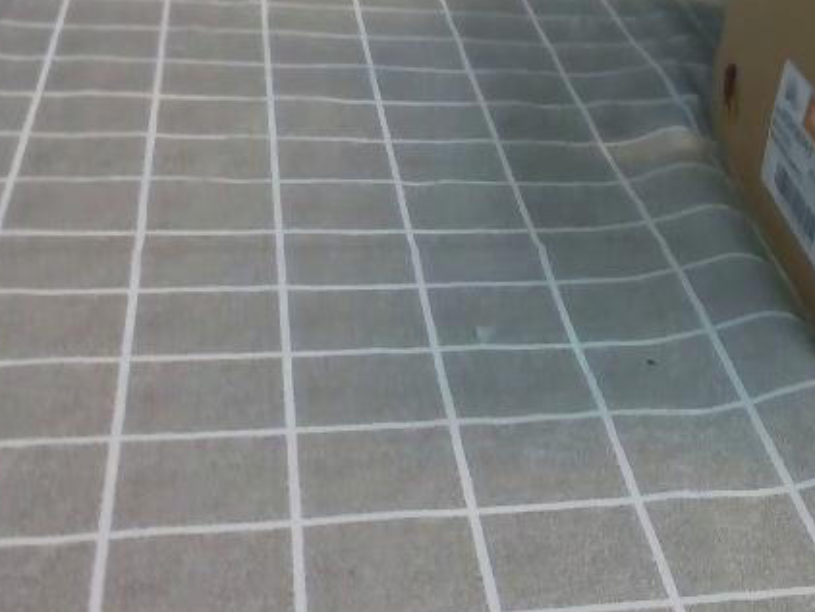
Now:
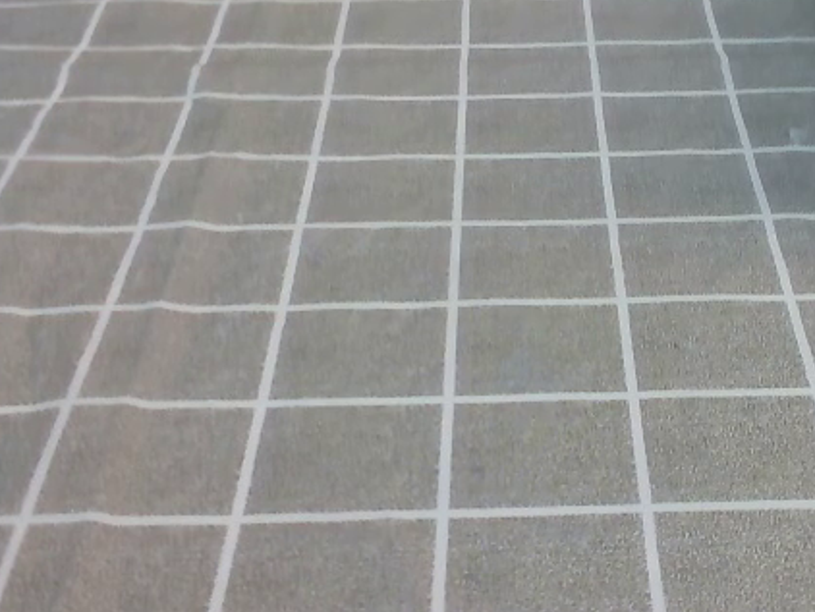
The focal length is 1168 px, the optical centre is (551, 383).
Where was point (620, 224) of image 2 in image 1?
[300, 434]
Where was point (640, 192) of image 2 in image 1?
[322, 396]
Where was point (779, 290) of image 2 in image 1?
[462, 504]
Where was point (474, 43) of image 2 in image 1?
[150, 230]
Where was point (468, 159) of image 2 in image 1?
[134, 362]
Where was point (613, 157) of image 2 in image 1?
[296, 357]
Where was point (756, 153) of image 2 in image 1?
[444, 352]
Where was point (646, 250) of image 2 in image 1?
[325, 462]
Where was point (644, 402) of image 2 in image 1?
out of view
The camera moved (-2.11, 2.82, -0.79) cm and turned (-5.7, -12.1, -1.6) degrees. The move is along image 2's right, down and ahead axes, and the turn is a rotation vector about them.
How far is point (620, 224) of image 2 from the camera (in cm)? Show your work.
Match in image 1: (300, 434)
Lens distortion: small
Corrected for the turn = (300, 434) rotated by (5.7, 12.1, 1.6) degrees = (551, 314)
Parallax in y = 314 - 224 = 90 px
Pixels from centre = 314 - 383 = -69 px
Depth = (focal length * move down - pixels from centre * move ahead) / parallax = (1168 * 2.82 - (-69) * (-0.79)) / 90 = (3293.76 - 54.51) / 90 = 3239.25 / 90 = 36.0 cm
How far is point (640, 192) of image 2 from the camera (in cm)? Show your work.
Match in image 1: (322, 396)
Lens distortion: small
Corrected for the turn = (322, 396) rotated by (5.7, 12.1, 1.6) degrees = (573, 277)
Parallax in y = 277 - 192 = 85 px
Pixels from centre = 277 - 383 = -106 px
Depth = (focal length * move down - pixels from centre * move ahead) / parallax = (1168 * 2.82 - (-106) * (-0.79)) / 85 = (3293.76 - 83.74) / 85 = 3210.02 / 85 = 37.8 cm
